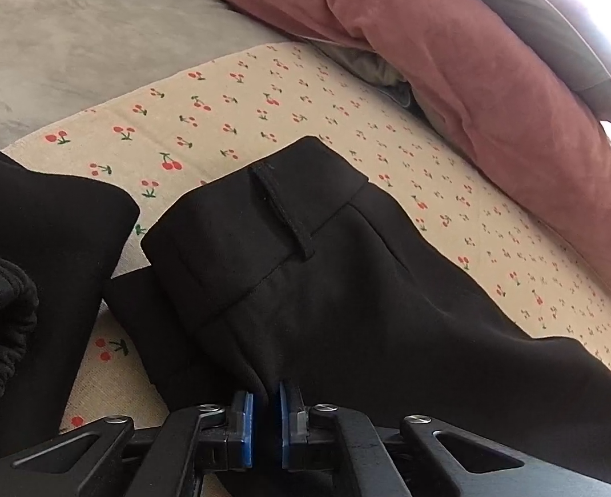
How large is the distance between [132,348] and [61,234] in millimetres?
52

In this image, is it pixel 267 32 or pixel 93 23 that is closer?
pixel 93 23

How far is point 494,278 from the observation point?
0.35 m

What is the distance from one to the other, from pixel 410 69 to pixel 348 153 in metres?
0.20

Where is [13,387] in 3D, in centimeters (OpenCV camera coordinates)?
(-9.1, 4.2, 10.5)

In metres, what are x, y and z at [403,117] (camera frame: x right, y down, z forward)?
(0.123, -0.163, 0.506)

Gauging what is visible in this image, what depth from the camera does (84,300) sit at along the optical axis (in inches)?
5.48

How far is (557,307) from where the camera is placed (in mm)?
388

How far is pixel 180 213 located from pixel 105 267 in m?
0.04

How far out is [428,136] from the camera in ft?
1.67

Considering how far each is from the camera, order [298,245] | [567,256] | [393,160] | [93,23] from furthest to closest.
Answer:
[567,256]
[393,160]
[93,23]
[298,245]

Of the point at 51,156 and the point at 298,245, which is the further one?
the point at 51,156

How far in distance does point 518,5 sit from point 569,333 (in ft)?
1.47

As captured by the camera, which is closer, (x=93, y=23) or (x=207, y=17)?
(x=93, y=23)

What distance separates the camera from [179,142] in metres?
0.26

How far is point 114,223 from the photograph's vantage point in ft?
0.52

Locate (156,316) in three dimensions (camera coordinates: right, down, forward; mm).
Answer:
(-54, 24, 147)

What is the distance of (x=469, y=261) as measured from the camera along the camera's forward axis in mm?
344

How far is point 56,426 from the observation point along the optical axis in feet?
0.38

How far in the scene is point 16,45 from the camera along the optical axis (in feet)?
0.78

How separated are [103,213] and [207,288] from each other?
0.06 m

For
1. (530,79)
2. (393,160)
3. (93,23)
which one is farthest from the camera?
(530,79)
